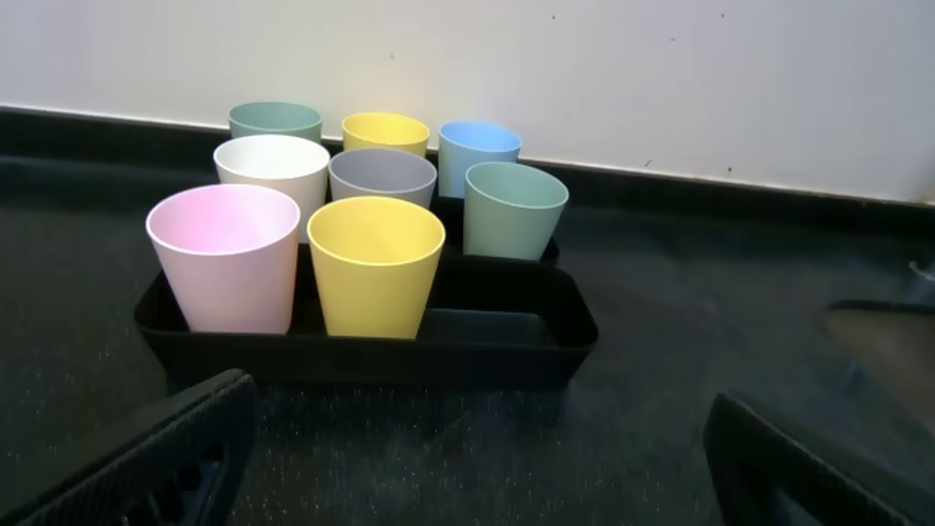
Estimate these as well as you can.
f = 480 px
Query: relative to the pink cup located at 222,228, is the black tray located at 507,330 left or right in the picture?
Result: right
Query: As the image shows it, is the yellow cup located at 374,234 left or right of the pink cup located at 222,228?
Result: right
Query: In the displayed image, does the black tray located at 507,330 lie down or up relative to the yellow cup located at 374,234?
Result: down
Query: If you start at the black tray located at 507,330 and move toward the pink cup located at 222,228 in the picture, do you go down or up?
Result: up
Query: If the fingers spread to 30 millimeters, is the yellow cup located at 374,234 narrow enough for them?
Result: no
